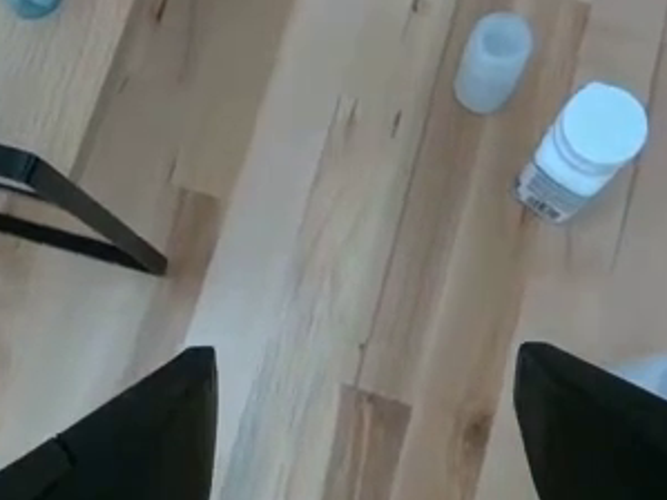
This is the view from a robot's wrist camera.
Is the point at (76, 135) nearer than 200 mm to the camera or not? Answer: No.
Of the point at (41, 68) and the point at (404, 349), which has the smaller depth? Answer: The point at (41, 68).
How far away from the viewer does the point at (623, 351) sit? Answer: 402 mm.
How far into the scene is the point at (277, 331), counting from the camera? Answer: 409 mm.
What's the depth to the point at (337, 313)? Answer: 410 mm.
Could you check if the point at (404, 132) is closer to the camera than 200 mm? Answer: No.
